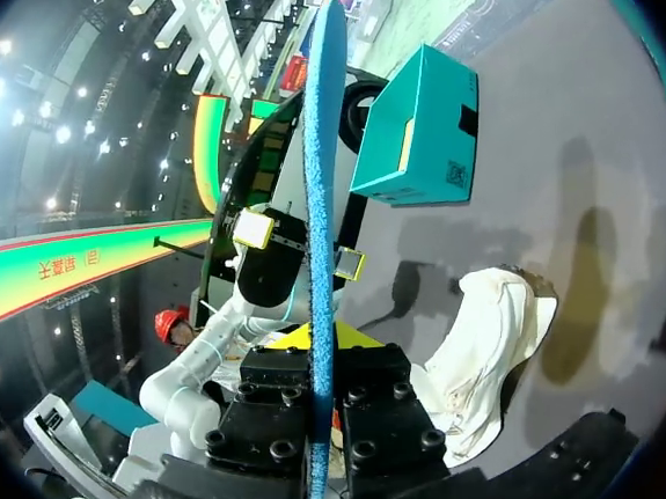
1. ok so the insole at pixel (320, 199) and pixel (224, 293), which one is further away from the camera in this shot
pixel (224, 293)
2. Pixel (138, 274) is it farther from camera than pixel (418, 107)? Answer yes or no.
Yes.
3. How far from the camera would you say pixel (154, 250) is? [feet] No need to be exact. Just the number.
18
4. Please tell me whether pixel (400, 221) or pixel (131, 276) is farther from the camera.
pixel (131, 276)
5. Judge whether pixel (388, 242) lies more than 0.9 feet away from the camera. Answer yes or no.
Yes.
